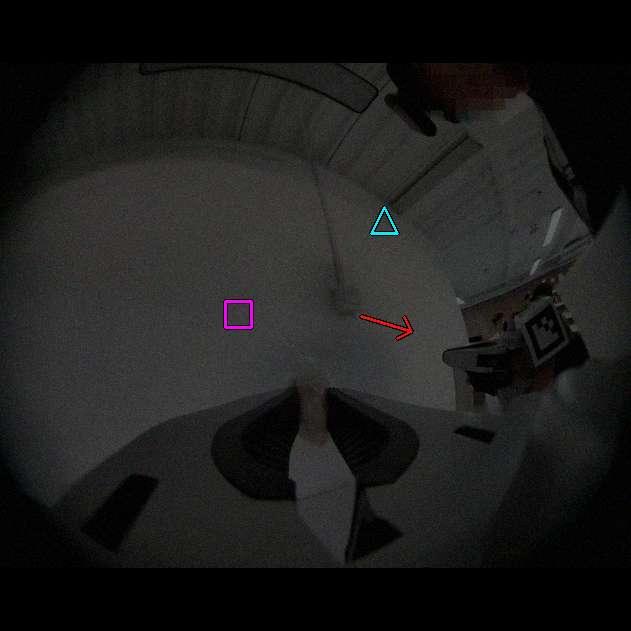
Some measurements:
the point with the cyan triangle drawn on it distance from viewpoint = 86.8 cm
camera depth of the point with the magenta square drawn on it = 31.5 cm
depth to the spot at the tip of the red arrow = 60.7 cm
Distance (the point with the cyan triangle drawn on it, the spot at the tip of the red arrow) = 79.2 cm
